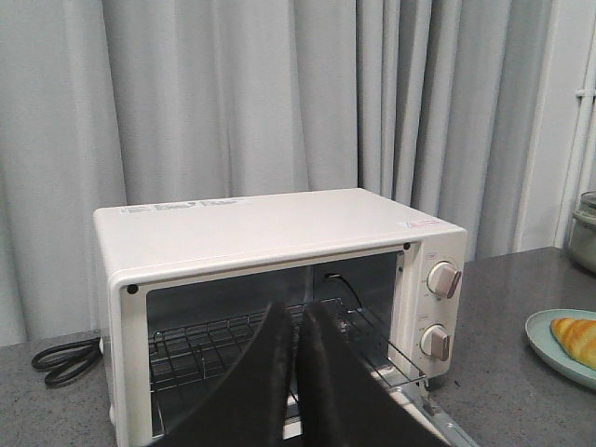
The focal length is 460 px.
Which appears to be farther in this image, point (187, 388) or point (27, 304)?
point (27, 304)

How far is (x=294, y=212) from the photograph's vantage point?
52.4 centimetres

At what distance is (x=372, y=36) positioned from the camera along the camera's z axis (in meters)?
0.742

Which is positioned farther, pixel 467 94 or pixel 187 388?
pixel 467 94

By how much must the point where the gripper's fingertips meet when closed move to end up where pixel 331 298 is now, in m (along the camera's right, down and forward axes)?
(0.043, 0.086, 0.468)

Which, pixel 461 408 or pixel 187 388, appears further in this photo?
pixel 461 408

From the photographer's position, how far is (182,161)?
0.640 meters

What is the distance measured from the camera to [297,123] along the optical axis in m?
0.694

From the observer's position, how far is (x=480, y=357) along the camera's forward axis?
622mm

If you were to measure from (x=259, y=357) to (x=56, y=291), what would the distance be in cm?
64.4

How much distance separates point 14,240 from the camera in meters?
0.600

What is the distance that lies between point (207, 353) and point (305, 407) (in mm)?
466

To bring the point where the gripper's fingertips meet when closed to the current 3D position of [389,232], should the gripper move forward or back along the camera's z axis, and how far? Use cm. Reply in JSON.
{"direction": "forward", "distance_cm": 34.9}

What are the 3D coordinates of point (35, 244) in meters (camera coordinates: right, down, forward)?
(-0.346, 0.052, 0.610)

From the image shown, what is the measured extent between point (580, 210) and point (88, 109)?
3.101 feet

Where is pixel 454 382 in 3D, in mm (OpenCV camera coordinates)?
(192, 218, 569)

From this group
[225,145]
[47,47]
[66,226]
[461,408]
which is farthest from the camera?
[225,145]

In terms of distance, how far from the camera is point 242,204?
0.548m

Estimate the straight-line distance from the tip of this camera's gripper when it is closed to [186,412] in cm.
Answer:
38.5

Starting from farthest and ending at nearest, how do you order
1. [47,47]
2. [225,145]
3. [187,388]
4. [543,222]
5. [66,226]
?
[543,222] → [225,145] → [66,226] → [47,47] → [187,388]

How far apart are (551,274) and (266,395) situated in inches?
38.52

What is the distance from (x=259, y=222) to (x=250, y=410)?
417 mm

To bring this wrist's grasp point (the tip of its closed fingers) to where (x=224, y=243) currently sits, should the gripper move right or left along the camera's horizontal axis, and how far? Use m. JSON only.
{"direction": "left", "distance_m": 0.067}

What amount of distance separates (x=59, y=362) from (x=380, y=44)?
0.647 meters

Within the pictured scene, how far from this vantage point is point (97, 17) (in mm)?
556

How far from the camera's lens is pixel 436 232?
1.564 feet

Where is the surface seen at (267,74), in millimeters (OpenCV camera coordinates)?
(-44, -188, 662)
